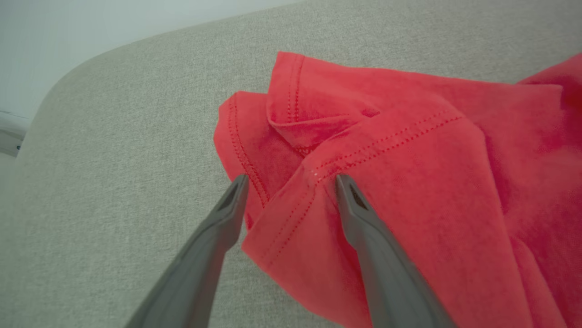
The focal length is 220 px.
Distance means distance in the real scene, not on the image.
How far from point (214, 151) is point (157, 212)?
0.174 ft

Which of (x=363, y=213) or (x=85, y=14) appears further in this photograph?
(x=85, y=14)

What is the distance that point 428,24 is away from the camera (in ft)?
0.599

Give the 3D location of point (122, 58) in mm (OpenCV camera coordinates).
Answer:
(-184, -108, 238)

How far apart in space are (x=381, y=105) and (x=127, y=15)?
1.427ft

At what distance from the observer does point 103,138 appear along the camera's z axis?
18.2 cm

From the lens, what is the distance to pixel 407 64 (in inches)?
6.43

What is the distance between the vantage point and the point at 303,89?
0.119 m

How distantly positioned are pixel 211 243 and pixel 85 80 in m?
0.280

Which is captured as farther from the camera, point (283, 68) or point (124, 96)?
point (124, 96)

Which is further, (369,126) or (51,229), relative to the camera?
(51,229)

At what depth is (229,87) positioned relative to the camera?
18.0cm

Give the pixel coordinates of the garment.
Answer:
(409, 182)

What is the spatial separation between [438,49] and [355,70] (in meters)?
0.084

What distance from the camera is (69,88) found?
0.235 meters

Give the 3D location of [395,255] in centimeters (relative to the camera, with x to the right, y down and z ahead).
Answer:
(3.1, 2.9, 6.5)

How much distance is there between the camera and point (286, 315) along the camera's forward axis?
109mm

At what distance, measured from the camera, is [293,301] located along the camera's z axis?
0.364ft
